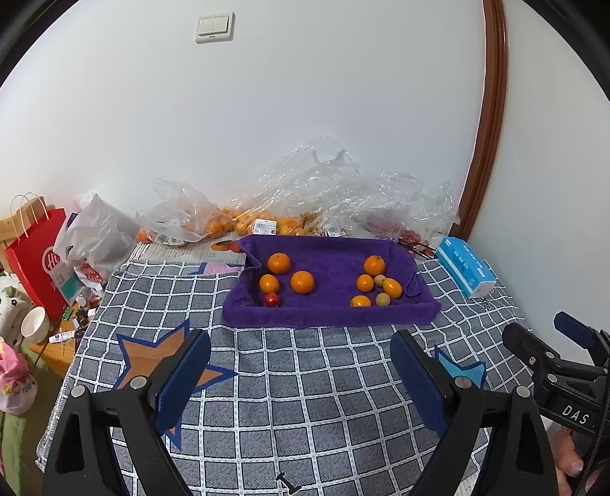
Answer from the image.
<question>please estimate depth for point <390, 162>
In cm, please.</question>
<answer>60.5</answer>
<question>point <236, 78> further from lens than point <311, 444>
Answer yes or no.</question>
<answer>Yes</answer>
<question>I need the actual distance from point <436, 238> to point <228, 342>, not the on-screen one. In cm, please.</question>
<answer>64.1</answer>
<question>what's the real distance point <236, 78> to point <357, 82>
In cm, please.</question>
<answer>28.5</answer>
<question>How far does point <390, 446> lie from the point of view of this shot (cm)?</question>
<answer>20.1</answer>
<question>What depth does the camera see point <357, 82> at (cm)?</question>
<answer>48.2</answer>
